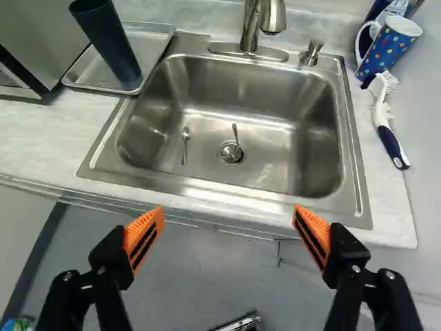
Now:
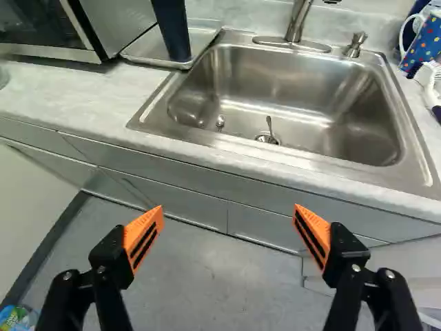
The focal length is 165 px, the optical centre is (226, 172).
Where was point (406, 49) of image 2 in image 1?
[362, 57]
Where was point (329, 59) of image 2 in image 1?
[285, 69]
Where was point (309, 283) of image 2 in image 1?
[285, 265]
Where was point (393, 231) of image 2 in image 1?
hidden
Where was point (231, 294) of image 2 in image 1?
[217, 281]
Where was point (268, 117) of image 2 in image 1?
[234, 125]
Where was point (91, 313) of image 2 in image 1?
[91, 314]
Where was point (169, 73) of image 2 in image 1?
[118, 100]
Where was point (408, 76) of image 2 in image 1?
[362, 86]
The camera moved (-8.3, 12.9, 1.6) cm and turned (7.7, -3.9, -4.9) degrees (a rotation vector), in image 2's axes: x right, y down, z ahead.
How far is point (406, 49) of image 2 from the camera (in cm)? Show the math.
In image 1: (362, 57)
Lens distortion: too large to triangulate
Depth ≈ 47.6 cm
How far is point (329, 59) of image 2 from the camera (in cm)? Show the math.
In image 1: (285, 69)
Lens distortion: small
Corrected for the turn = (285, 69) rotated by (-7.7, 3.9, 4.9) degrees = (301, 101)
Shift in y = 101 − 59 = 42 px
Pixels from centre = 101 − 172 = -71 px
Depth = (focal length × move down − pixels from centre × move ahead) / shift = (165 × 12.9 − (-71) × 1.6) / 42 = (2128.5 − (-113.6)) / 42 = 2242.1 / 42 = 53.4 cm
